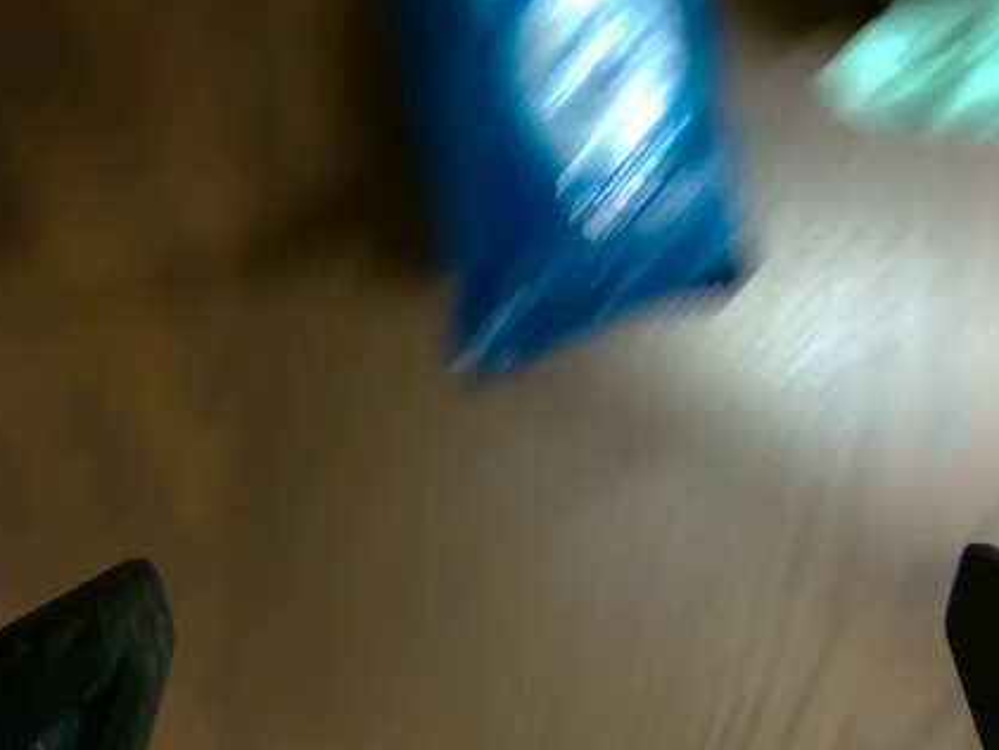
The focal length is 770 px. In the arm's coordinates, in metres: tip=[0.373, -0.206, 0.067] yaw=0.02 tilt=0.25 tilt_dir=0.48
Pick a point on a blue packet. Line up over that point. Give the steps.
Blue packet: pixel (589, 134)
Spot straight below the gripper: (465, 390)
Error right in the picture ≈ 0.018 m
Error up in the picture ≈ 0.056 m
Picture right, in the arm's axes = (cos(yaw), sin(yaw)) = (cos(0.02), sin(0.02)) = (1.000, 0.020)
Picture up, in the arm's axes = (-sin(yaw), cos(yaw)) = (-0.020, 1.000)
Move = error right × picture right + error up × picture up = 0.018 × (1.000, 0.020) + 0.056 × (-0.020, 1.000) = (0.017, 0.056) m
Goal = tip + move = (0.373, -0.206) + (0.017, 0.056) = (0.390, -0.150) m
Length of the move = √(0.017² + 0.056²) = 0.059 m
Already lined up (within 0.02 m)? 0.059 ≥ 0.02, so no
